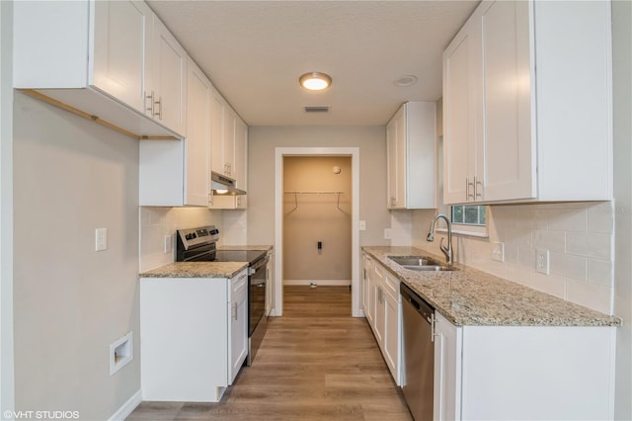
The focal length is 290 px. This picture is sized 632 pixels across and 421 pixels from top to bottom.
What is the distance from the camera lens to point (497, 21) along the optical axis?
4.38ft

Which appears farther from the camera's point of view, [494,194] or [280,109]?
[280,109]

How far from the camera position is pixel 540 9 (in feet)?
3.74

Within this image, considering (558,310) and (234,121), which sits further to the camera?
(234,121)

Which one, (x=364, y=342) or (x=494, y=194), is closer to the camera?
(x=494, y=194)

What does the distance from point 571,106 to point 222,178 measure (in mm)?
2549

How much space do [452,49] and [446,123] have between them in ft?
1.42

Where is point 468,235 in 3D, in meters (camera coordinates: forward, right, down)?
(2.22, 1.18, 0.20)

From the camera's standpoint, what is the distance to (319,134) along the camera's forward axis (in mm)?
3639

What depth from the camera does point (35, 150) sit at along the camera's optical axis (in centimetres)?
123

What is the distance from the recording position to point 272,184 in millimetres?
3662

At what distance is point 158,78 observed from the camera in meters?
1.62

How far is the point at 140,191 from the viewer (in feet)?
6.43

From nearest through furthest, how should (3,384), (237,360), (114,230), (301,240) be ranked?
(3,384) → (114,230) → (237,360) → (301,240)

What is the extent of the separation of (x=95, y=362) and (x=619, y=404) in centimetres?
244

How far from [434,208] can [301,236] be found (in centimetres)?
290

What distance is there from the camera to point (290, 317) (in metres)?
3.58

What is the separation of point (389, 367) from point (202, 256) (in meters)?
1.87

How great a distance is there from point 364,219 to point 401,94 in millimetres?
1554

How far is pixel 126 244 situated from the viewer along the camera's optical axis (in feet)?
5.99

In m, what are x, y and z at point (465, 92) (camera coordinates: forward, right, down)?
(1.63, 0.85, -0.67)

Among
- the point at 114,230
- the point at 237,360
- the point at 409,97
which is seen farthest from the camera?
the point at 409,97

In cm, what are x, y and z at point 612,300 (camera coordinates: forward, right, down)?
(115, 119, 36)
